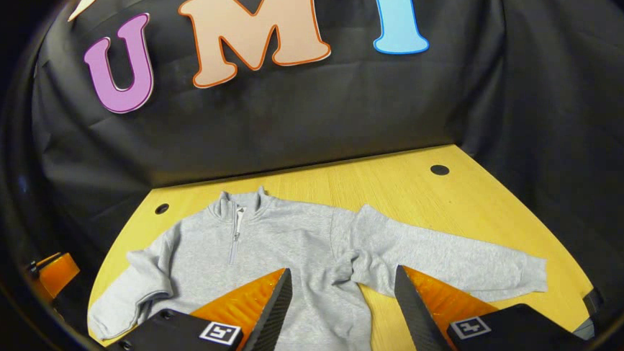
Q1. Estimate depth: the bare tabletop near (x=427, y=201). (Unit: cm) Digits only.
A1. 47.3

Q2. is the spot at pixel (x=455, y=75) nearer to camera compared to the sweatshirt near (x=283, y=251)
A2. No.

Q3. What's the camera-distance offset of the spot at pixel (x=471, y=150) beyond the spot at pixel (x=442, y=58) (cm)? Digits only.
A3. 17.1

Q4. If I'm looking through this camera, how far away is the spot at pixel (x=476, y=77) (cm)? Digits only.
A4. 54.2

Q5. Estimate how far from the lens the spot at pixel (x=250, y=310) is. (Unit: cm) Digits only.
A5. 9.2

